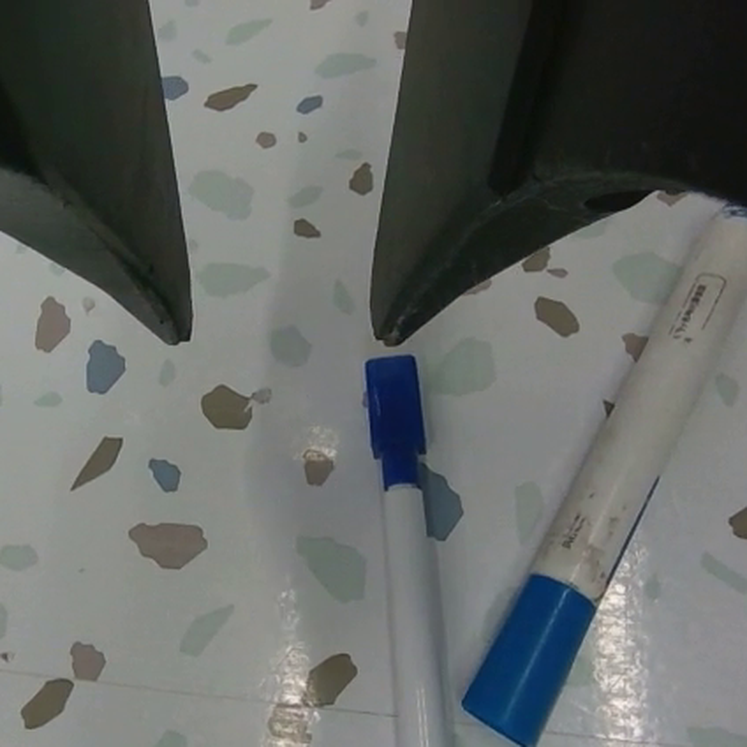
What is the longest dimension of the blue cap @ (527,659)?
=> 1.2 inches
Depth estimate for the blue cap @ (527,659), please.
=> 5.3 inches
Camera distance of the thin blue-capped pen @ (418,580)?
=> 6.0 inches
